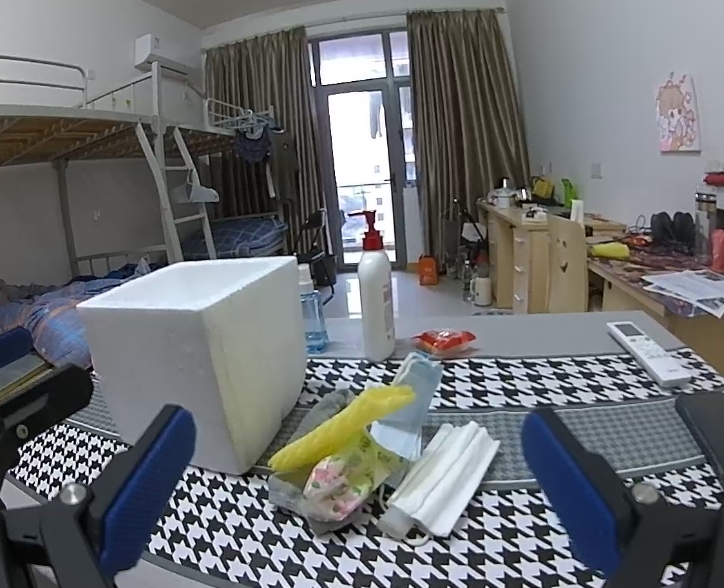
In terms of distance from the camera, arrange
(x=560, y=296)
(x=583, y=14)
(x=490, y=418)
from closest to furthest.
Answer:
(x=490, y=418) → (x=560, y=296) → (x=583, y=14)

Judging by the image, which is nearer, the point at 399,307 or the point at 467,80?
the point at 399,307

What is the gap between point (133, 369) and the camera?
307 millimetres

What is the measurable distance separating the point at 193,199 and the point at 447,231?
2.32m

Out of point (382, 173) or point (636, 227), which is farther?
point (382, 173)

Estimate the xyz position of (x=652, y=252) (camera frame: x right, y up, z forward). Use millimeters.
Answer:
(957, 139, 1037)

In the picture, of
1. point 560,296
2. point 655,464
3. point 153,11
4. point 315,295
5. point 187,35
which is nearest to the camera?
point 655,464

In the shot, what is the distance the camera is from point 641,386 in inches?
14.83

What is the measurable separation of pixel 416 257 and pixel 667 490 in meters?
3.98

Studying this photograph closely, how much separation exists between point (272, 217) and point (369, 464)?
3.82 meters

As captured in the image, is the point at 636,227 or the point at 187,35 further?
the point at 187,35

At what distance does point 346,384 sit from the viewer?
0.47 meters

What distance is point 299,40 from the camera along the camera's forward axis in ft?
11.61

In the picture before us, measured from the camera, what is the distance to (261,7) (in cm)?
341.5

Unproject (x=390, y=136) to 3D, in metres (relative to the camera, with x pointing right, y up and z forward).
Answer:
(0.300, 1.639, 3.875)

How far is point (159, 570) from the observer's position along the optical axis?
20.5 cm

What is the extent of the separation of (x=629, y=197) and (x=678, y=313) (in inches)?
54.04

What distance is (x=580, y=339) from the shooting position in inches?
20.68

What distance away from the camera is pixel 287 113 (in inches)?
148.34

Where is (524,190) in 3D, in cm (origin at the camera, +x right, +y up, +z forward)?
(130.4, 82.6, 290.6)

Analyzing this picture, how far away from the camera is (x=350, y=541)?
0.795 feet

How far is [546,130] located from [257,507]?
3.37 metres

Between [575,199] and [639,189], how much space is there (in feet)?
2.94
